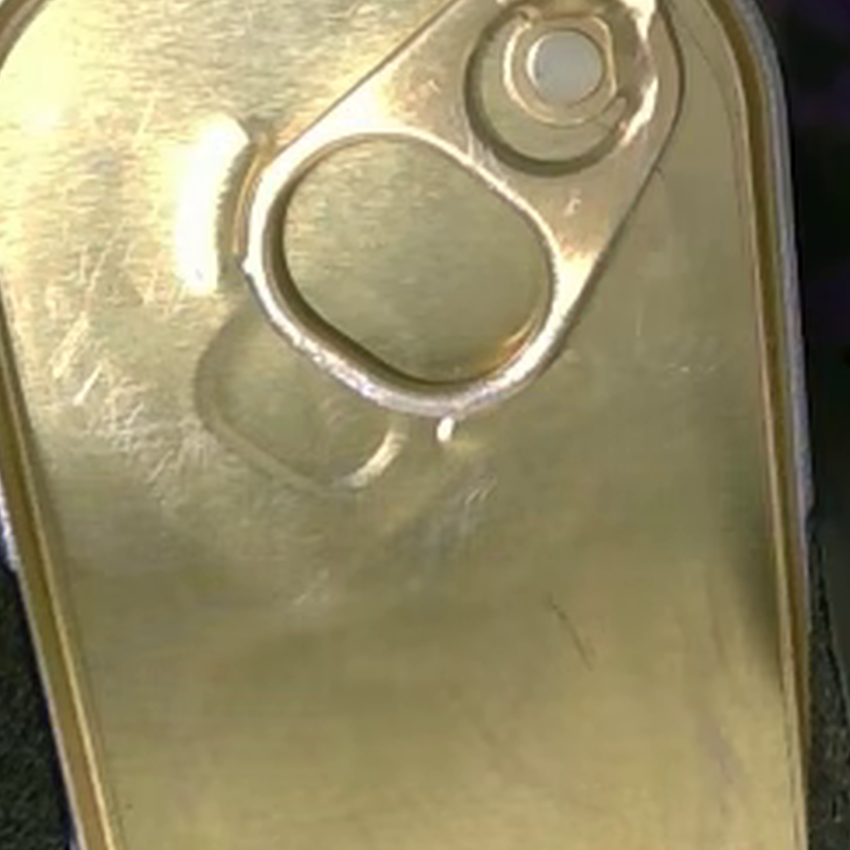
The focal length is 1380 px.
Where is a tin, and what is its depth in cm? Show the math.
Pixel: (484, 715)
Opposite edges: (12, 543), (799, 474)
Apparent span = √((799 - 12)² + (543 - 474)²) = 790 px
Actual span ≈ 5.2 cm
Distance = focal length · actual span / apparent span = 1380 · 5.2 / 790 = 9.1 cm
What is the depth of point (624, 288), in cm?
9.1
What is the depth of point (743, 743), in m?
0.097
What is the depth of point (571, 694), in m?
0.095
